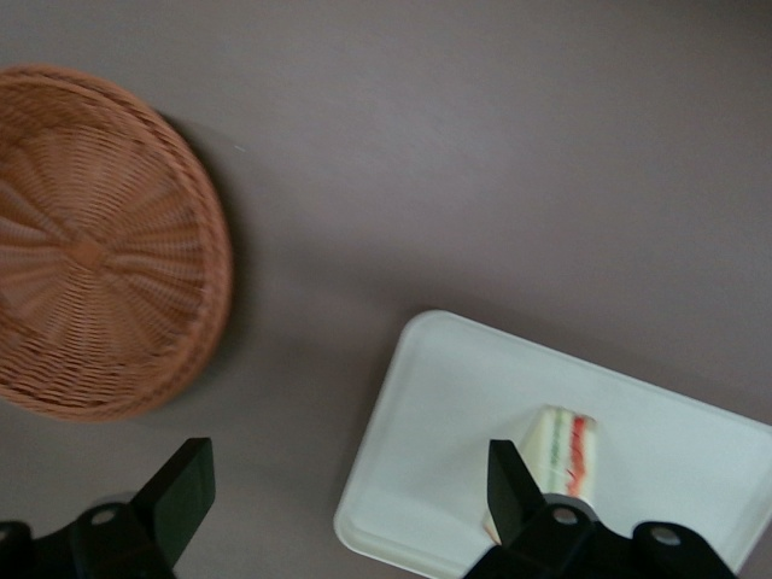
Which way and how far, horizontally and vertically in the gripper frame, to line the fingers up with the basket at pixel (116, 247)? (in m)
Left 0.234 meters / up 0.052 meters.
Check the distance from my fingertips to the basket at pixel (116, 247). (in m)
About 0.362 meters.
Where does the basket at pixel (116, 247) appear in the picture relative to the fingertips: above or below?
Above.
